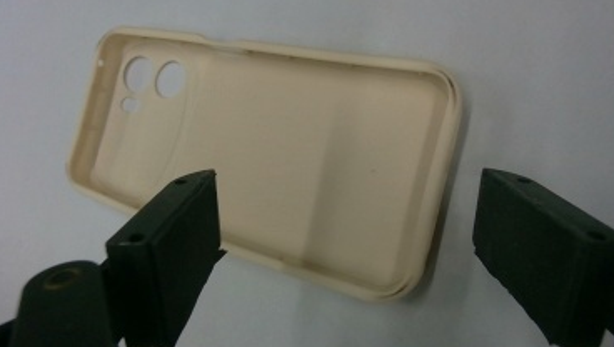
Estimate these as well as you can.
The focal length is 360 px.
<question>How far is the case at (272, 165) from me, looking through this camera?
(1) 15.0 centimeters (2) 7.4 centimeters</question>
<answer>1</answer>
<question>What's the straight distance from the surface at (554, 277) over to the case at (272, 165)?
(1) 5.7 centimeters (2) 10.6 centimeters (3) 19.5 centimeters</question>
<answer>2</answer>
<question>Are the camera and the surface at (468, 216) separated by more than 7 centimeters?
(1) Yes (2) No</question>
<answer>1</answer>
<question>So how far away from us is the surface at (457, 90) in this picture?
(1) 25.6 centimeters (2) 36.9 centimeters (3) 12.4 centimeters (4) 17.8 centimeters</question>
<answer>3</answer>
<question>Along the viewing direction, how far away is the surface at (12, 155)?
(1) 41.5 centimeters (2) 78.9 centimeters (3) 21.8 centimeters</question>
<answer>3</answer>
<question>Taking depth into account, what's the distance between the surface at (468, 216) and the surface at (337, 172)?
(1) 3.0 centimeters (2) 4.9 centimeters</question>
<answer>2</answer>
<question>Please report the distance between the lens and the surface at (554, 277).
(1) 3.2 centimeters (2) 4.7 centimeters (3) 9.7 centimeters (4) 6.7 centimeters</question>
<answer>4</answer>
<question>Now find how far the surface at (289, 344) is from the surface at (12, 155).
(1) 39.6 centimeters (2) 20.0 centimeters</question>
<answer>2</answer>
